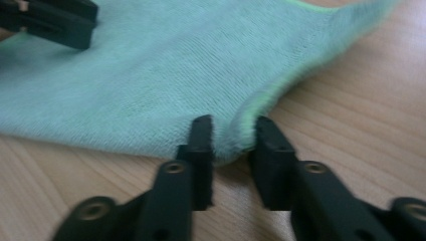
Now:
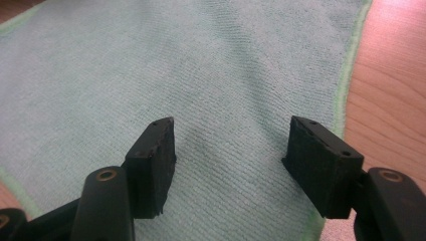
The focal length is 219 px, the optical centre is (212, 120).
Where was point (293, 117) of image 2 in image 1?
on the gripper
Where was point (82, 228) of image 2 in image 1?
on the gripper
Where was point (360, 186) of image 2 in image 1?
on the gripper
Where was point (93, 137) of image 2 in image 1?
hidden
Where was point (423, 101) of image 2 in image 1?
out of view
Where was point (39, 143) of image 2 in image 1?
hidden
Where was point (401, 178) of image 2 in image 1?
on the gripper
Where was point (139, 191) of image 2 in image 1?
on the gripper
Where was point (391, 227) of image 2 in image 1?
on the gripper
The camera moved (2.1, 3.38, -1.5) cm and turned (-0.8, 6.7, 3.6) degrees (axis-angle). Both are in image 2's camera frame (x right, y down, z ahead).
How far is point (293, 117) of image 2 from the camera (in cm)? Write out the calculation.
Match in image 1: it moves with the camera, so can't triangulate
Estimated depth ≈ 8.9 cm
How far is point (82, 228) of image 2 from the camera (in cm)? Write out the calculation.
Match in image 1: it moves with the camera, so can't triangulate
Estimated depth ≈ 4.6 cm
